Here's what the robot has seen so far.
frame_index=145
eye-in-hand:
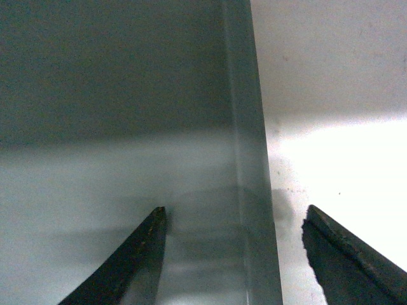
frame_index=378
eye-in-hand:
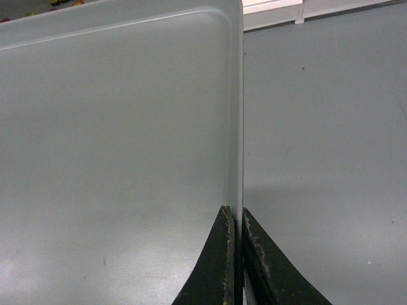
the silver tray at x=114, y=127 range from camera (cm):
14.3
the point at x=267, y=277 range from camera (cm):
6.5
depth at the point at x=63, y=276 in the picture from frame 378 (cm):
11.4
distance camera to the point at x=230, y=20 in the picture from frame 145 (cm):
11.7
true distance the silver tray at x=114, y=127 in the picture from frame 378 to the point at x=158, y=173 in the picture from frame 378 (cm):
4.2
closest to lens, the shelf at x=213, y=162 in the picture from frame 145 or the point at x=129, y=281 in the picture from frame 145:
point at x=129, y=281 in the picture from frame 145
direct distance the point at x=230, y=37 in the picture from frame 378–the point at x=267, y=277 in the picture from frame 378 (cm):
13.0
